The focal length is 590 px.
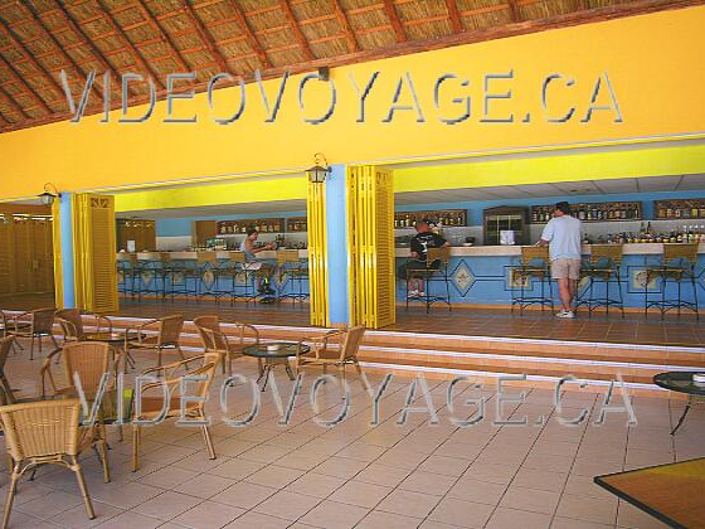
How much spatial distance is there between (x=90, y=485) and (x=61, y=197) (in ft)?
28.7

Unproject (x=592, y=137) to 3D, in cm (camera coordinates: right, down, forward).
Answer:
(268, -141, 652)

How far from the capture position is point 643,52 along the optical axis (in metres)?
6.31

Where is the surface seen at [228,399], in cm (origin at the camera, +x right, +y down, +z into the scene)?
(-126, 138, 602)

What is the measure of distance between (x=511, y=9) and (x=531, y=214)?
474cm

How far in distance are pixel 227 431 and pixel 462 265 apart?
614 centimetres

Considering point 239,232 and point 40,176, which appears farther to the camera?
point 239,232

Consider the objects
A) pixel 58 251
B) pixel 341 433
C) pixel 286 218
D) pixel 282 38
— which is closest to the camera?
pixel 341 433

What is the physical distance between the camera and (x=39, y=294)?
54.2 feet

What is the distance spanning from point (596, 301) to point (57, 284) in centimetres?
988

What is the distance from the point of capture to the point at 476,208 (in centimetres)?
1130

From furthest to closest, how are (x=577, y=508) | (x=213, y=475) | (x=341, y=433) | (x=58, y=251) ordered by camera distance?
(x=58, y=251), (x=341, y=433), (x=213, y=475), (x=577, y=508)

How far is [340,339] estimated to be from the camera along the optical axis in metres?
6.58

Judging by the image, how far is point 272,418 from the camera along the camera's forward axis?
17.4 feet

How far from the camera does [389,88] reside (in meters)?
7.76

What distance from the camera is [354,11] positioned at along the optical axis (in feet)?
24.7

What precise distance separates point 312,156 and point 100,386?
4.70 metres

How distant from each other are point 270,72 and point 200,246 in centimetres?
685

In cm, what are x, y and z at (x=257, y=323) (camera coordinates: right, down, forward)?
(-142, 88, 888)

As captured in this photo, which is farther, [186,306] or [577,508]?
[186,306]

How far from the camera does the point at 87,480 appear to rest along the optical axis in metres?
4.02

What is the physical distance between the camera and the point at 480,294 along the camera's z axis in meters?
10.1

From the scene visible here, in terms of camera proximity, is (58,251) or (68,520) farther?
(58,251)
